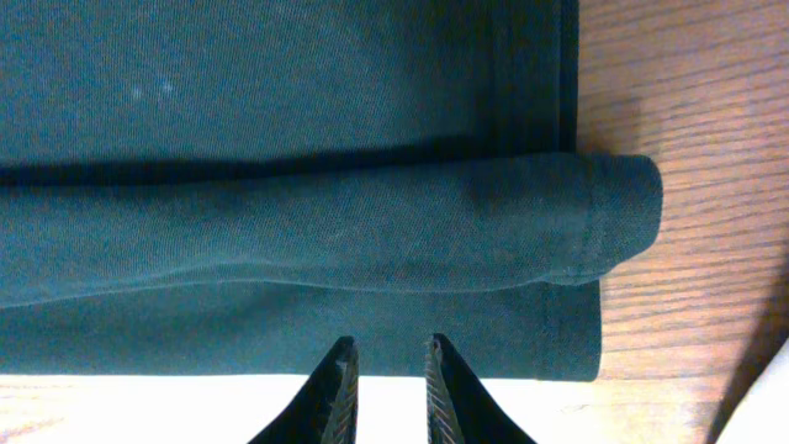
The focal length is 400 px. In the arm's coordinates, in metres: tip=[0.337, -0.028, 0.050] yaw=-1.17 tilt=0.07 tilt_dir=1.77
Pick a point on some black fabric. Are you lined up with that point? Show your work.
Black fabric: pixel (280, 190)
Going straight down, the gripper lands at: (399, 279)
Offset right in the picture ~ -0.038 m
Offset up in the picture ~ 0.027 m
Picture right, in the arm's axes = (cos(yaw), sin(yaw)) = (cos(-1.17), sin(-1.17)) = (0.390, -0.921)
Picture up, in the arm's axes = (-sin(yaw), cos(yaw)) = (0.921, 0.390)
Move = offset right * picture right + offset up * picture up = -0.038 * (0.390, -0.921) + 0.027 * (0.921, 0.390) = (0.010, 0.046) m
Target = tip + move = (0.337, -0.028) + (0.010, 0.046) = (0.347, 0.018) m
Length of the move = sqrt(0.010**2 + 0.046**2) = 0.047 m
Lined up (within 0.02 m)? 0.047 >= 0.02, so no
